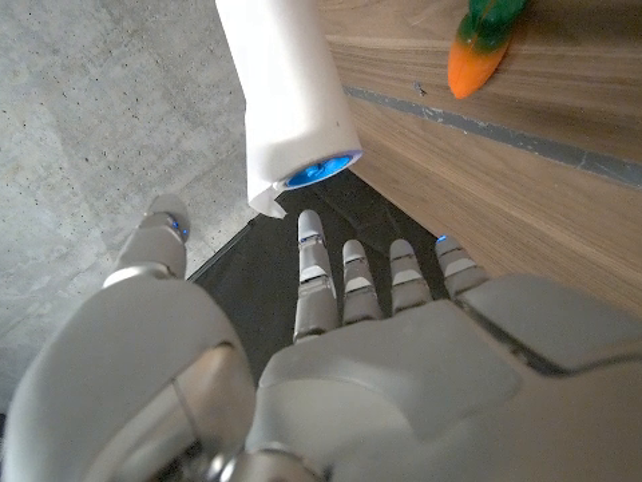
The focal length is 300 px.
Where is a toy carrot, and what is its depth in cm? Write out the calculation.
Location: (476, 47)
Opposite edges: (458, 33), (504, 54)
Span in the image = √((504 − 458)² + (54 − 33)²) = 51 px
Actual span ≈ 3.6 cm
Depth = focal length × actual span ÷ span in the image = 300 × 3.6 ÷ 51 = 21.2 cm
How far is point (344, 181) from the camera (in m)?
0.776
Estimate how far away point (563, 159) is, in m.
0.239
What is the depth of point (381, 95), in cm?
43.1
